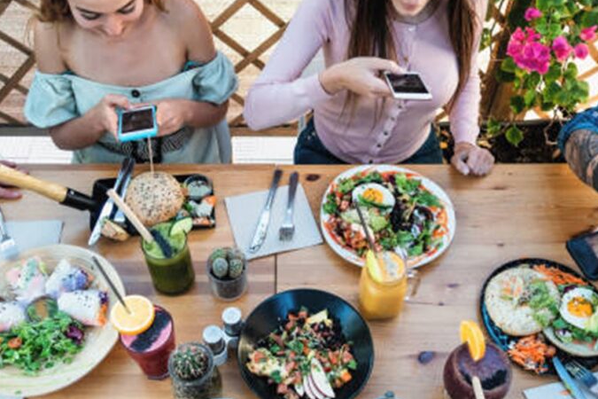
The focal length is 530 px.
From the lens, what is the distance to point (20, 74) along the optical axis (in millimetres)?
2547

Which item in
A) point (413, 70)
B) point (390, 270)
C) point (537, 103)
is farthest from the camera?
point (537, 103)

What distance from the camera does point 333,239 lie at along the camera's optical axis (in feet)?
4.02

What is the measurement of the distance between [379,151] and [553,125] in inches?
42.2

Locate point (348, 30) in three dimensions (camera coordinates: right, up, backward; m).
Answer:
(0.14, 0.47, -1.49)

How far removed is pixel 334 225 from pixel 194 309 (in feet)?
1.22

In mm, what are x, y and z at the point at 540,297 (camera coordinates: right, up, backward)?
(489, -198, -1116)

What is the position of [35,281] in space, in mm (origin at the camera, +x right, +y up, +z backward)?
(-556, -173, -1103)

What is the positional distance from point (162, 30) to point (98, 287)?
81cm

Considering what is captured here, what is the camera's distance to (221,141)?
6.19ft

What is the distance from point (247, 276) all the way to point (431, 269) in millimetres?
406

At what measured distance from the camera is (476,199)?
4.42 feet

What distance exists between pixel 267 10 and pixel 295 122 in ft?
2.19

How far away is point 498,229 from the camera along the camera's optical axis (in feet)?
4.23

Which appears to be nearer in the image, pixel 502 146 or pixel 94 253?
pixel 94 253

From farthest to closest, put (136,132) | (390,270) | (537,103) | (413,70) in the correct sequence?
(537,103)
(413,70)
(136,132)
(390,270)

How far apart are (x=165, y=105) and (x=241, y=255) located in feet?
1.91

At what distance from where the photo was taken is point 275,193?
133 centimetres

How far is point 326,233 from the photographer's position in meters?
1.24

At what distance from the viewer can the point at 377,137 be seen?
1.67 metres

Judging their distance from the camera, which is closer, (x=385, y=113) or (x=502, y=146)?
(x=385, y=113)

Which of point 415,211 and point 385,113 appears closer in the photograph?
point 415,211

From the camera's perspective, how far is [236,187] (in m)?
1.35
